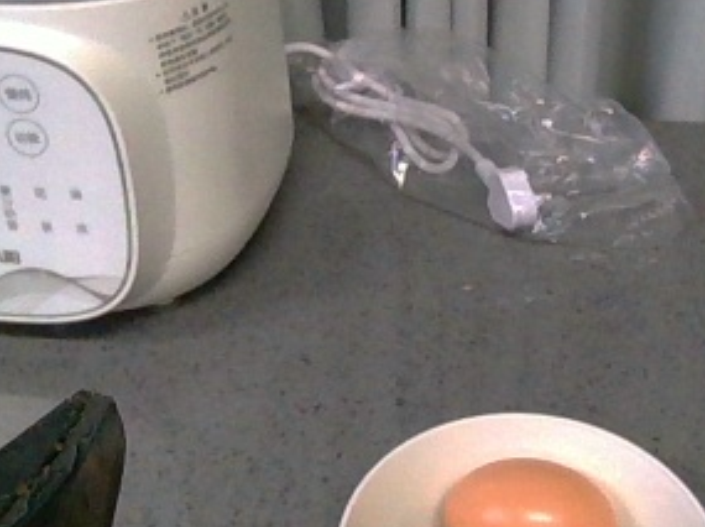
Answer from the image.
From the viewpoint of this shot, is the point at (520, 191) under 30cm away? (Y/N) N
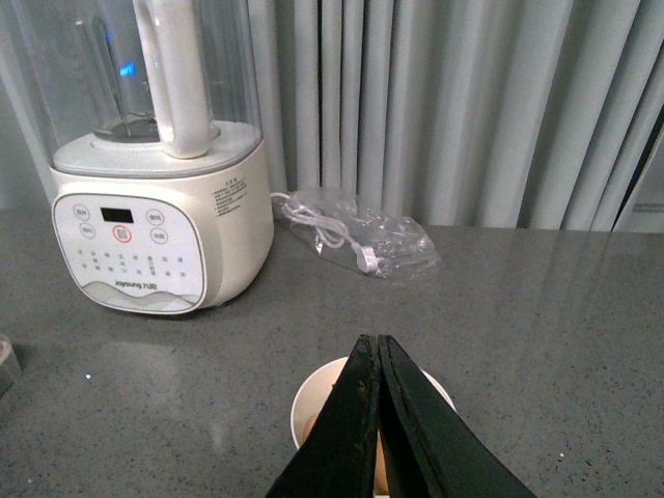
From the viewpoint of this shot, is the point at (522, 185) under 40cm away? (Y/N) N
